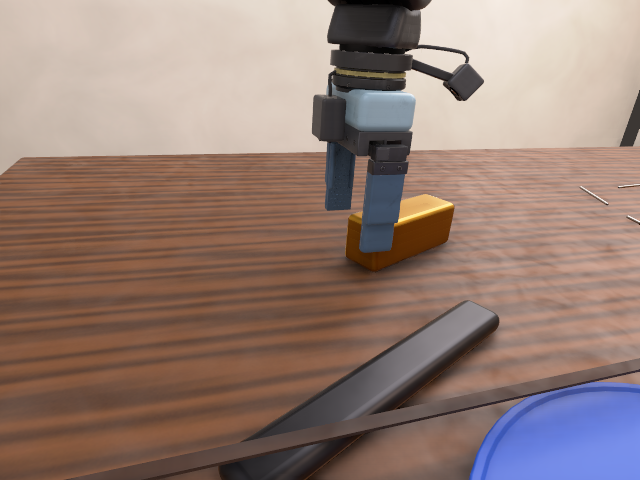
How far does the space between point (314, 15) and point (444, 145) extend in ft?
3.160

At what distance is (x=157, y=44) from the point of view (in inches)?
68.38

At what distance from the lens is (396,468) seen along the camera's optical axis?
0.755ft

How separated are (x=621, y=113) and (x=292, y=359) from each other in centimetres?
307.3

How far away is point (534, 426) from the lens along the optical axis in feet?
0.803

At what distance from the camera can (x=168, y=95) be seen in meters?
1.828

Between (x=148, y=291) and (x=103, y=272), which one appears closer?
(x=148, y=291)

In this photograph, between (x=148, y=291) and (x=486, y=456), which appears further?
(x=148, y=291)

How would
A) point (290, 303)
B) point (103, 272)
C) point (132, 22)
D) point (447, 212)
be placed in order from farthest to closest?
1. point (132, 22)
2. point (447, 212)
3. point (103, 272)
4. point (290, 303)

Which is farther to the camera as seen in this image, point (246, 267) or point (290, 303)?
point (246, 267)

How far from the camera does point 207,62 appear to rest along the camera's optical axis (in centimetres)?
181.8

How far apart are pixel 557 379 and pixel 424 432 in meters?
0.084

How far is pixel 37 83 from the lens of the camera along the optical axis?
5.492 ft

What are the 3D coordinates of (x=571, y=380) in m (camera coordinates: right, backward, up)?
(0.147, -0.251, -0.082)

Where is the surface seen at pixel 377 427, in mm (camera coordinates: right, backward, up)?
(29, -212, -93)

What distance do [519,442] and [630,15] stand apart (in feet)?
9.656

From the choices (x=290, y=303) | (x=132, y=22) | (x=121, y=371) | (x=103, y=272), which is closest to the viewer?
(x=121, y=371)

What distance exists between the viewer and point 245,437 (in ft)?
0.795

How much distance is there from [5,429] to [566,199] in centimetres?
72.9

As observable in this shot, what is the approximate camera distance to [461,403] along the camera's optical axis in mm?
230

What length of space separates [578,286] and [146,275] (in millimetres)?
416

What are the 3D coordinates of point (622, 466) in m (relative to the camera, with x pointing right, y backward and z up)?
(0.158, -0.224, -0.119)

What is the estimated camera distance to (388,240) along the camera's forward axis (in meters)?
0.381
